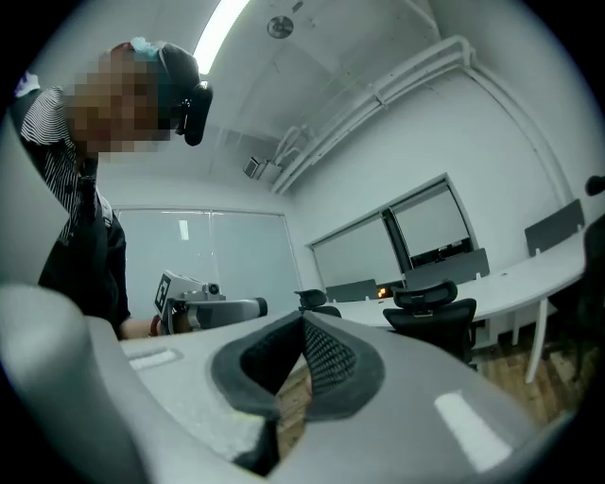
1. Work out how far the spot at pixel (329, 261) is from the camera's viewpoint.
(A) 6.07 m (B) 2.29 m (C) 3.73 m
B
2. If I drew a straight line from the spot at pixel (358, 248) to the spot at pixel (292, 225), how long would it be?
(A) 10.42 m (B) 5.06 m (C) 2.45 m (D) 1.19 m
D
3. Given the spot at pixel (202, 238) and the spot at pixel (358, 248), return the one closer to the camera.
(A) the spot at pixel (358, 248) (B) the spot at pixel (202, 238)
B
